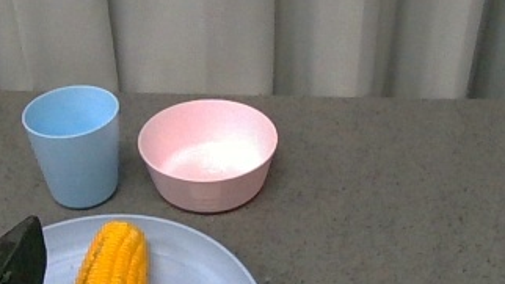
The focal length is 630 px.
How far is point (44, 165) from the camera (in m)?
0.50
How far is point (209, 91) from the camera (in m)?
0.69
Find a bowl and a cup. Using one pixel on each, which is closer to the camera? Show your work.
Bowl: at (209, 148), depth ~ 58.8 cm
Cup: at (76, 163), depth ~ 49.5 cm
Comparison: 49.5 < 58.8
Answer: cup
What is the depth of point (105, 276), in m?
0.40
